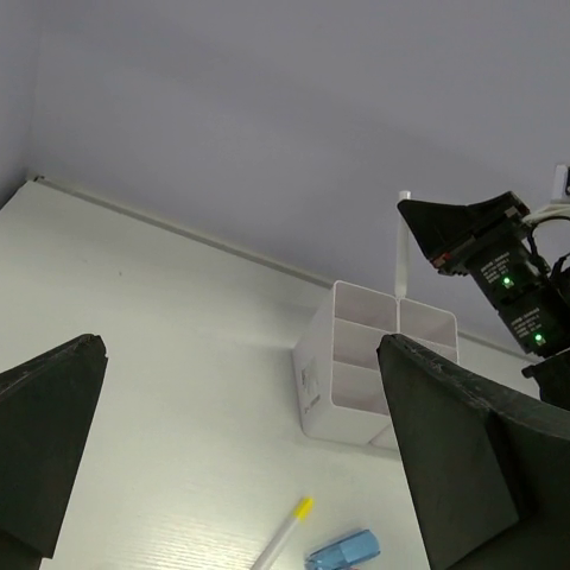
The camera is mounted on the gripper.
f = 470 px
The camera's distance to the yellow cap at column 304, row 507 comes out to 0.49 m.
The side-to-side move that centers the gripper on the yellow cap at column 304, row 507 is 0.05 m to the right.
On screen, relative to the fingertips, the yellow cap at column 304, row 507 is lower.
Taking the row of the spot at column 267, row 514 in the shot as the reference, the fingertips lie above it.
